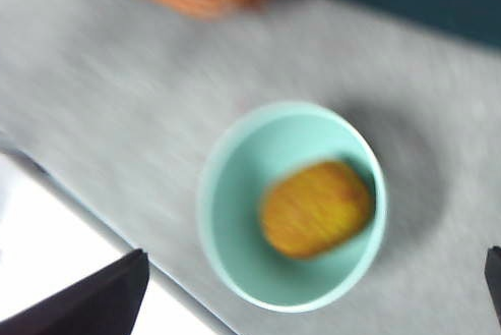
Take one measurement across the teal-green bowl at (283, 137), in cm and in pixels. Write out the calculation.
Real size ≈ 12.0 cm
Edges: (292, 103), (292, 312)
Size in pixels = 312 − 103 = 209 px
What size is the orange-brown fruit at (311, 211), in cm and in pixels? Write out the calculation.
Real size ≈ 6.9 cm
Edges: (265, 236), (363, 184)
Size in pixels = √((363 − 265)² + (236 − 184)²) = 111 px
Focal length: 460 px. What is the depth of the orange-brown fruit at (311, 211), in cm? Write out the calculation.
Depth = focal length × real size ÷ size in pixels = 460 × 6.9 ÷ 111 = 28.6 cm
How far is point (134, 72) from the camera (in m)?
0.418
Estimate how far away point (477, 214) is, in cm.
27.4
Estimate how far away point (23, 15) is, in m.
0.505
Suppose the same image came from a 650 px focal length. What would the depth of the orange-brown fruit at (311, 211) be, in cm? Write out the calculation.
Depth = focal length × real size ÷ size in pixels = 650 × 6.9 ÷ 111 = 40.4 cm
